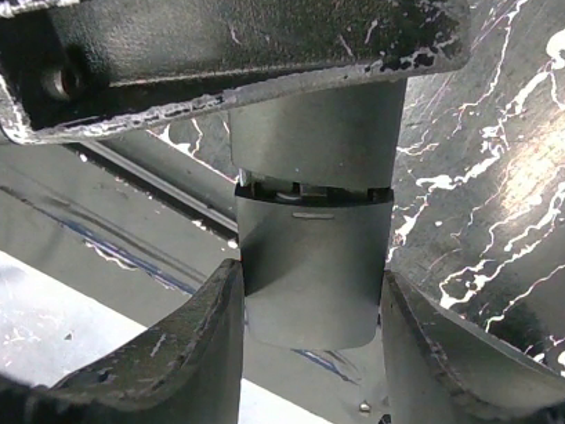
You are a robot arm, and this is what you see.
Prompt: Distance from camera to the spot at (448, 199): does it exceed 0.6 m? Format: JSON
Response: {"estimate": false}

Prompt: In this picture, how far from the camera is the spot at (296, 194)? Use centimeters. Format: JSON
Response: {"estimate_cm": 13.4}

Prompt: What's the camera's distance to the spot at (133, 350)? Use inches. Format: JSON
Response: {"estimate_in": 3.7}

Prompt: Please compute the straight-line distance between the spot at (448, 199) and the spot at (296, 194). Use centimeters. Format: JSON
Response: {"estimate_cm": 21.7}

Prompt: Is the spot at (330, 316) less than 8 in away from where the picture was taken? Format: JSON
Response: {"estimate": true}

